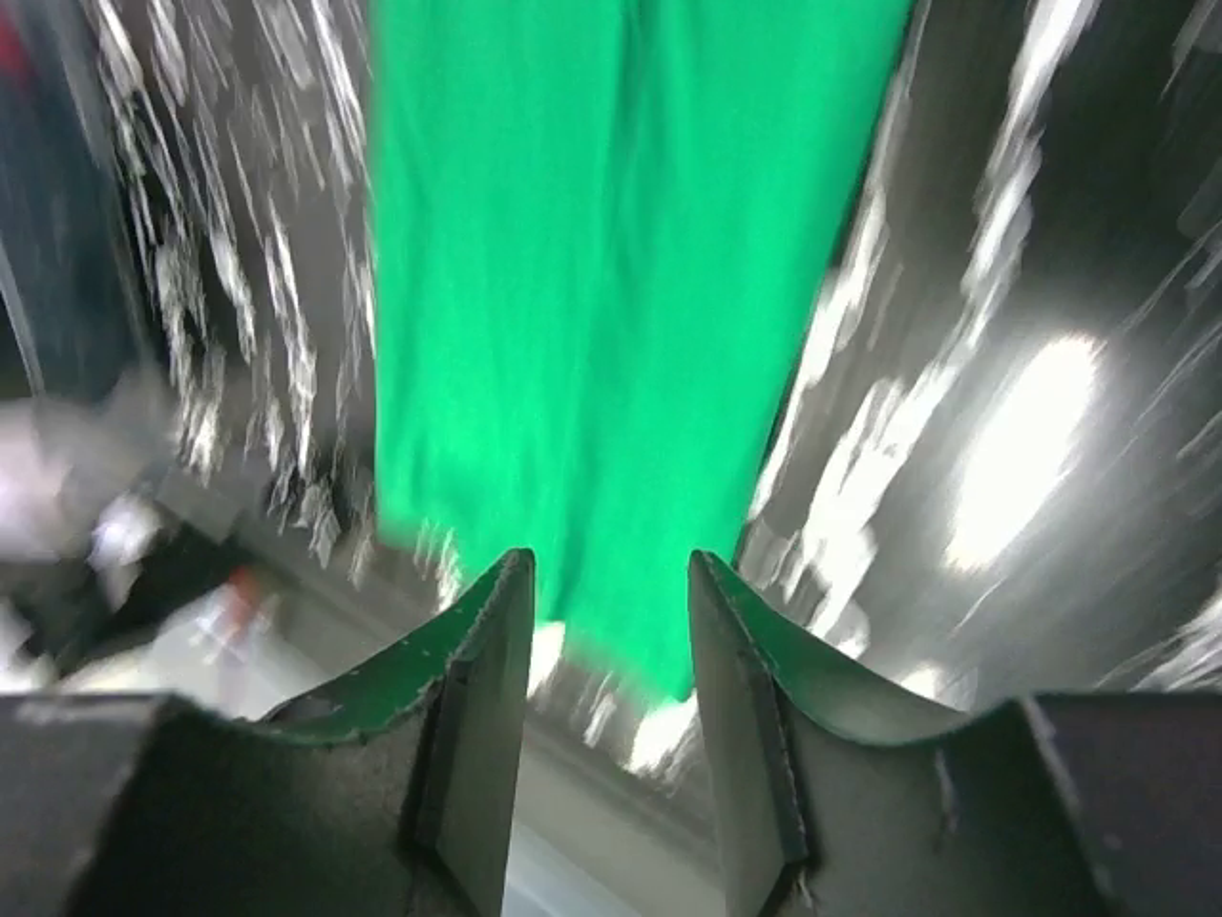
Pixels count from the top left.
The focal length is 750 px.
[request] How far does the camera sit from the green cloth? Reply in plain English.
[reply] That's 28.2 centimeters.
